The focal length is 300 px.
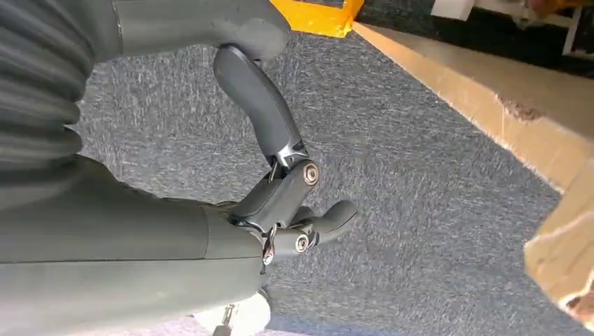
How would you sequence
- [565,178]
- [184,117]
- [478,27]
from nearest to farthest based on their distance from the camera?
[565,178]
[478,27]
[184,117]

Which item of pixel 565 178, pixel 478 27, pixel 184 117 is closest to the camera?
pixel 565 178

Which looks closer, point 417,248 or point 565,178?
point 565,178

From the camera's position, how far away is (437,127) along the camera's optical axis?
0.806 metres

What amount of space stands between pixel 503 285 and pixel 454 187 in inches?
18.30

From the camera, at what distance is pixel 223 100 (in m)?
0.812

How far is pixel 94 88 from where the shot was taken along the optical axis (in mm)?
816

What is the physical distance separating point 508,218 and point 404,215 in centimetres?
31.5

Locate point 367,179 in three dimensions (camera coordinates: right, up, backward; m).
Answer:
(0.206, -0.028, -0.894)

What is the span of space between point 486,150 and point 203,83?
2.575ft

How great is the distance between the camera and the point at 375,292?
111.7 centimetres

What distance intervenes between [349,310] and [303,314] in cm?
18.5

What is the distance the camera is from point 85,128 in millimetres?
876

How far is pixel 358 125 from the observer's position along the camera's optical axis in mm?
818

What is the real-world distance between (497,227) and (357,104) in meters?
0.605

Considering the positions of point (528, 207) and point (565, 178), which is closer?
point (565, 178)

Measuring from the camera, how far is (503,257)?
993 mm

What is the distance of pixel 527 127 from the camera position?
10.3 centimetres

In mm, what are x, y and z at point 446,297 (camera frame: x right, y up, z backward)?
(545, -468, -1101)

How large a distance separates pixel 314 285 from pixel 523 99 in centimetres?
110.0

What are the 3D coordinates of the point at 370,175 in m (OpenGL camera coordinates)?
(0.212, -0.015, -0.887)

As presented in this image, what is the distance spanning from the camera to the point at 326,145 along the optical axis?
85.2 cm

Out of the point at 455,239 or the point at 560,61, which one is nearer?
the point at 560,61
